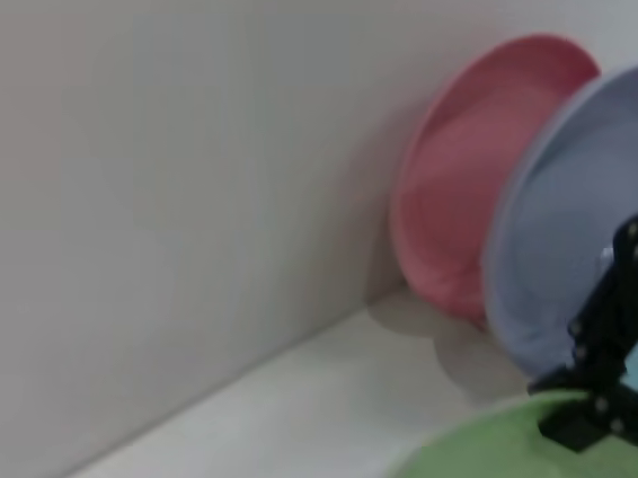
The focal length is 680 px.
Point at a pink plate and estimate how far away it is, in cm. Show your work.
Pixel: (469, 167)
Opposite edges: (418, 292), (539, 35)
Span in the image = sqrt((539 - 418)**2 + (292 - 35)**2) = 284 px
Physical span ~ 17.3 cm
Distance = focal length * physical span / span in the image = 680 * 17.3 / 284 = 41.4 cm
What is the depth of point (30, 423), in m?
0.41
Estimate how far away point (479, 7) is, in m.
0.45
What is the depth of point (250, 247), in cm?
43.5
